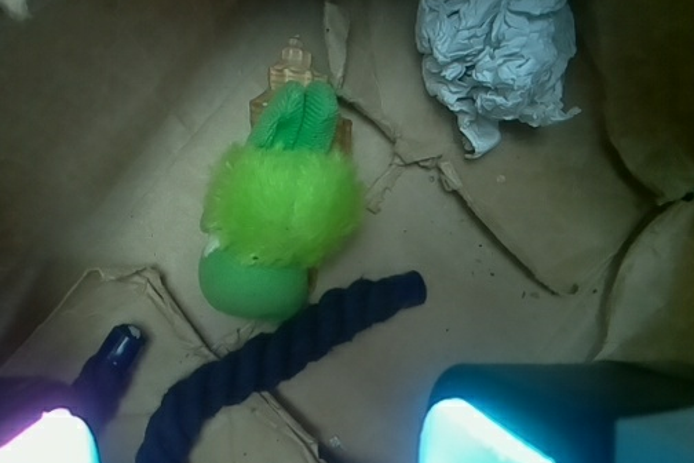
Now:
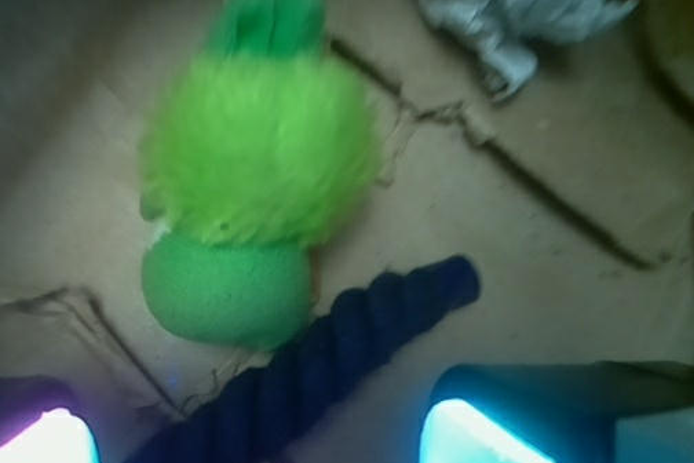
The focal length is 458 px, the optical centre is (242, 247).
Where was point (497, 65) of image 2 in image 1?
[469, 136]
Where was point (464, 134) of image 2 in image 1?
[439, 180]
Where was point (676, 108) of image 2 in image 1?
[619, 172]
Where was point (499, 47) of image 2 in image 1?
[472, 123]
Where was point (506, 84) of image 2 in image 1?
[473, 150]
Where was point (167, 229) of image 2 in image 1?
[218, 246]
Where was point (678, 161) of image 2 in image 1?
[606, 217]
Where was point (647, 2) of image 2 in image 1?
[606, 95]
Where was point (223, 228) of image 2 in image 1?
[255, 258]
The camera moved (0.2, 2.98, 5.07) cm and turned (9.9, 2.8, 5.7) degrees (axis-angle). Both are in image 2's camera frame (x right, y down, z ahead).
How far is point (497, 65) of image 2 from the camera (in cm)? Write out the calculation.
Same point in image 1: (469, 136)
Lens distortion: too large to triangulate
Estimated depth: about 11.8 cm
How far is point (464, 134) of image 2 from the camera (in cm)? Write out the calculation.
Same point in image 1: (439, 180)
Lens distortion: small
Without the rotation = (439, 180) rotated by (-9.9, -2.8, -5.7) degrees = (407, 243)
Disparity in y = 243 - 134 = 109 px
Pixels from centre = 243 - 247 = -4 px
Depth = (focal length * move down - pixels from centre * move ahead) / disparity = (458 * 2.98 - (-4) * 5.07) / 109 = (1364.84 - (-20.28)) / 109 = 1385.12 / 109 = 12.7 cm
